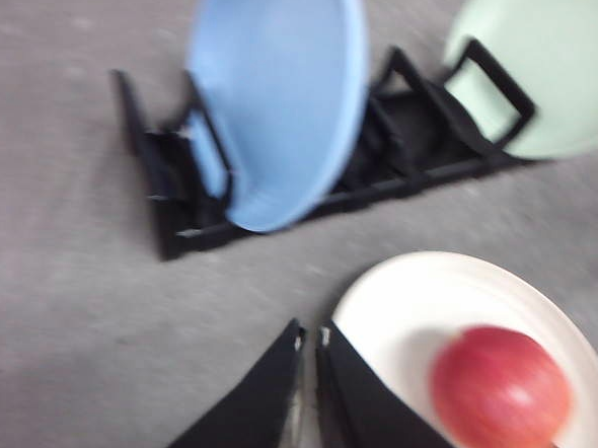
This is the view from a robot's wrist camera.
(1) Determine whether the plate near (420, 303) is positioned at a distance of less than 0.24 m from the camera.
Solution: No.
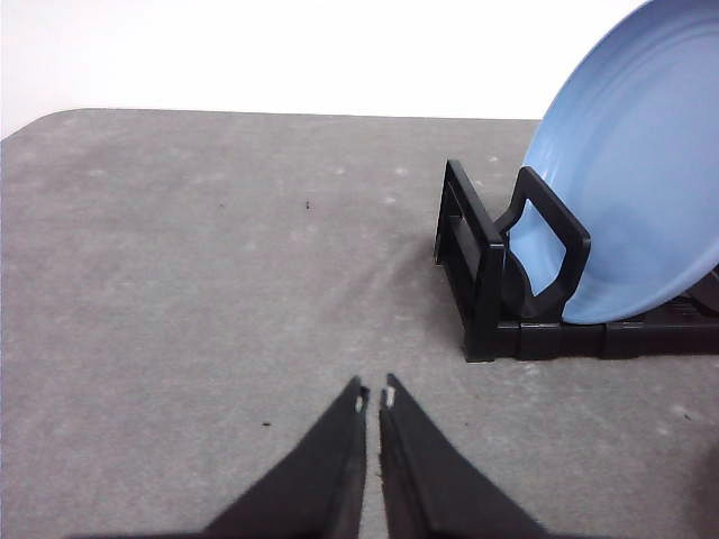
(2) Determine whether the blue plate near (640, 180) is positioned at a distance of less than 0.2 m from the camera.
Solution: No.
